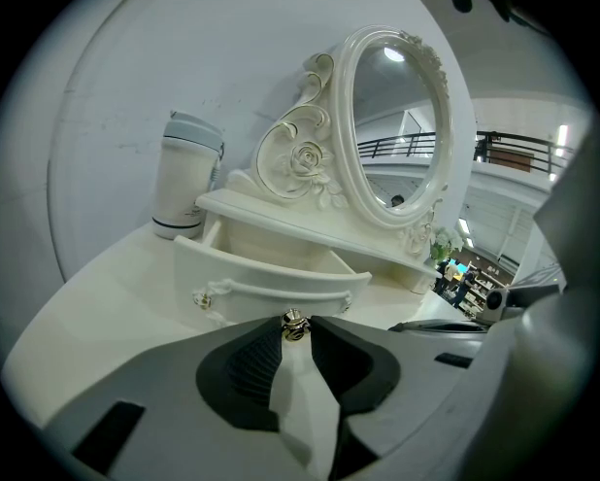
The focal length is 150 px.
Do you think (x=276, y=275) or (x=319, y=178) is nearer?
(x=276, y=275)

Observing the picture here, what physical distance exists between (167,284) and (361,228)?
1.308 feet

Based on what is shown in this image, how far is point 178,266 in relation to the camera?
0.288 feet

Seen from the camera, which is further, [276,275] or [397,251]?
[397,251]

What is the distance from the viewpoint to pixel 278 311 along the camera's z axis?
10.6 cm

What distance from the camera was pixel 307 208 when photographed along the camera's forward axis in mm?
297

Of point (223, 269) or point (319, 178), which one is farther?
point (319, 178)

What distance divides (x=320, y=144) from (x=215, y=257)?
275 mm

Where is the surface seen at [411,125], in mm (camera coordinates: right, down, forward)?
(3146, -3231, 2905)

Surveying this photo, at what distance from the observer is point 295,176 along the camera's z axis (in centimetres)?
25.4

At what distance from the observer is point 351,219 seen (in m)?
0.345

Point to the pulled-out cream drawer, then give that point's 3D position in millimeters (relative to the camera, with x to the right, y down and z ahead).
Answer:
[268,285], at (-22, 32, 99)

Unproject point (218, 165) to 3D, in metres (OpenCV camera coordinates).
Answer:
(-0.136, -0.126, 0.211)

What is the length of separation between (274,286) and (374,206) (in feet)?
1.066

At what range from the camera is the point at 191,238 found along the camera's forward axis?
0.209 m

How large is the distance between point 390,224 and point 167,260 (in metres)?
0.491

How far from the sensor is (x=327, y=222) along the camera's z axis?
32.5 cm

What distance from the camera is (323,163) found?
10.60 inches
